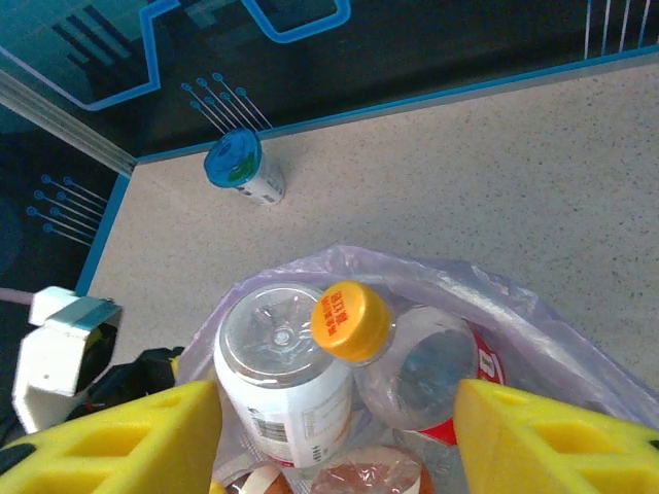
The depth of the surface at (479, 191) minus the depth of the white-labelled bottle seen at (283, 376) comes out to 12.8in.
The range from the camera to the surface at (426, 156) is 22.0in.
Straight-line distance, the surface at (479, 191) to the white-labelled bottle seen at (283, 376): 16.0in.
Of the surface at (581, 122) and the surface at (273, 251), the camera is closer to the surface at (581, 122).
Subtracting the depth of the surface at (402, 226) from that of the surface at (130, 189) gives 14.0in.
